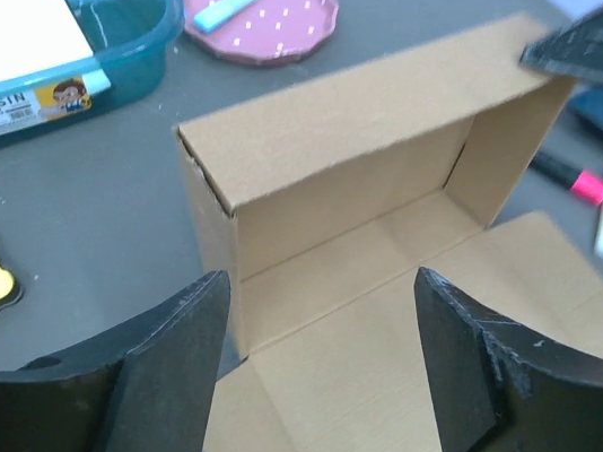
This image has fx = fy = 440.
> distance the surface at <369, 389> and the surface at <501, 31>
The real-world distance between the surface at <369, 389> and the surface at <501, 31> is approximately 273 millimeters.
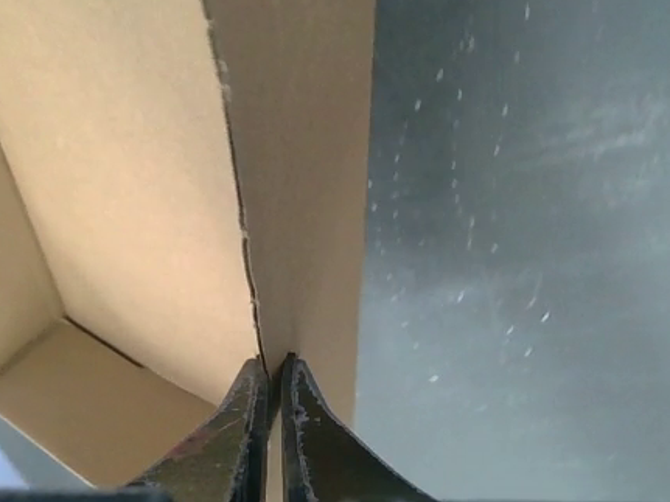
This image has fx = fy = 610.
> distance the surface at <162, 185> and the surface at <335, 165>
The real-world distance between the surface at <162, 185> and the surface at <335, 165> is approximately 88 millimeters.
